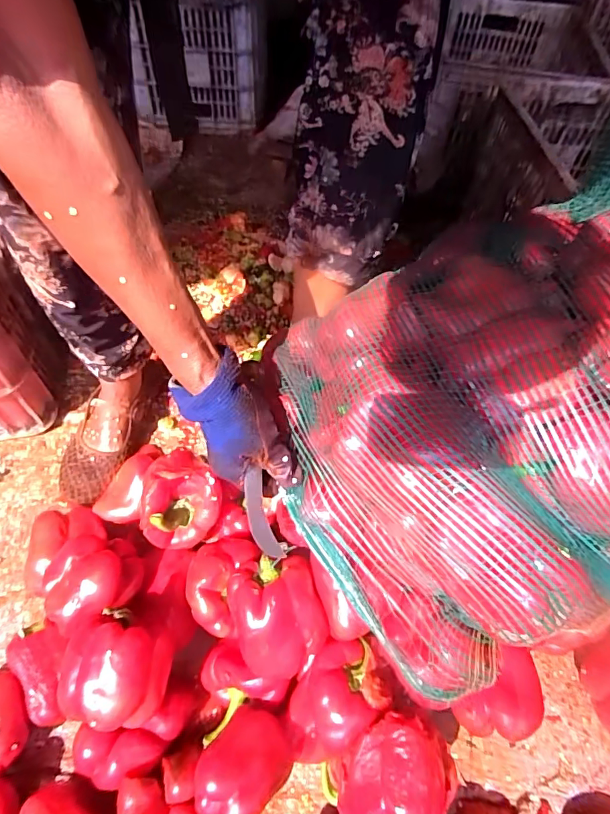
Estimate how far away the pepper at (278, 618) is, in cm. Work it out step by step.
Edges: (291, 556), (290, 679)
Actual span: about 11.7 cm
Apparent span = sqrt((291 - 290)^2 + (679 - 556)^2) = 123 px
Focal length: about 440 px
Distance from the camera = focal length * actual span / apparent span = 440 * 11.7 / 123 = 41.9 cm
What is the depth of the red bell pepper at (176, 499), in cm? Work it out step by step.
Edges: (181, 449), (181, 549)
Actual span: about 11.6 cm
Apparent span = 549 - 449 = 100 px
Distance from the camera = focal length * actual span / apparent span = 440 * 11.6 / 100 = 51.0 cm
